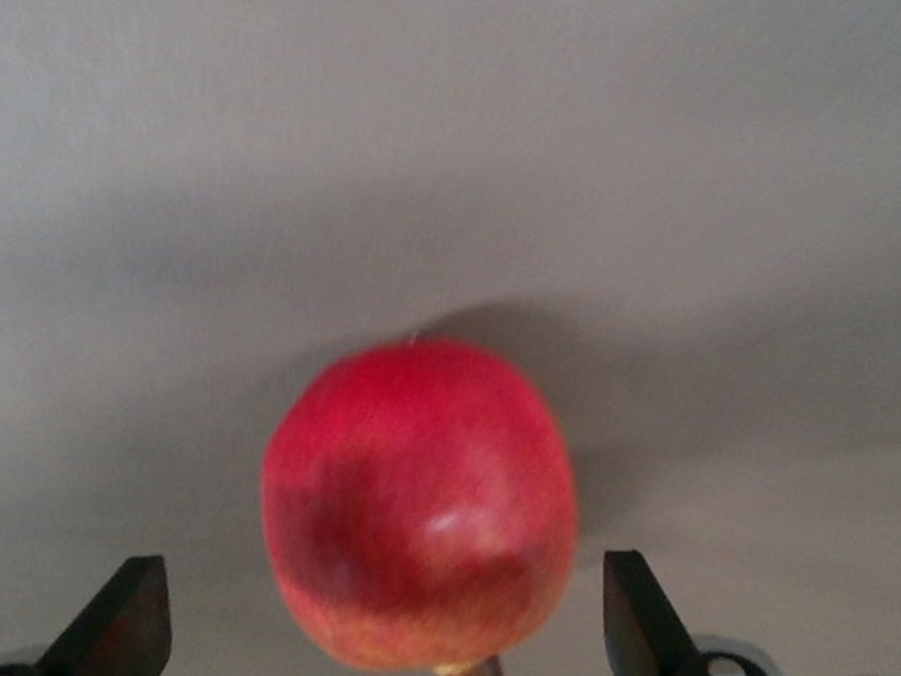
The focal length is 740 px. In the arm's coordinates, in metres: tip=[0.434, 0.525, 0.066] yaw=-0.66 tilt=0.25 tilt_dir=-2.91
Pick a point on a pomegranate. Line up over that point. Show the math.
Pomegranate: pixel (420, 497)
Going straight down, the gripper lands at: (387, 567)
Offset right in the picture: about 0.007 m
Offset up in the picture: about 0.017 m
Picture right, in the arm's axes = (cos(yaw), sin(yaw)) = (cos(-0.66), sin(-0.66)) = (0.790, -0.613)
Picture up, in the arm's axes = (-sin(yaw), cos(yaw)) = (0.613, 0.790)
Move = offset right * picture right + offset up * picture up = 0.007 * (0.790, -0.613) + 0.017 * (0.613, 0.790) = (0.016, 0.009) m
New position = tip + move = (0.434, 0.525) + (0.016, 0.009) = (0.450, 0.534) m
Distance to move = sqrt(0.016^2 + 0.009^2) = 0.018 m
Lined up before moving (within 0.02 m)? 0.018 < 0.02, so yes
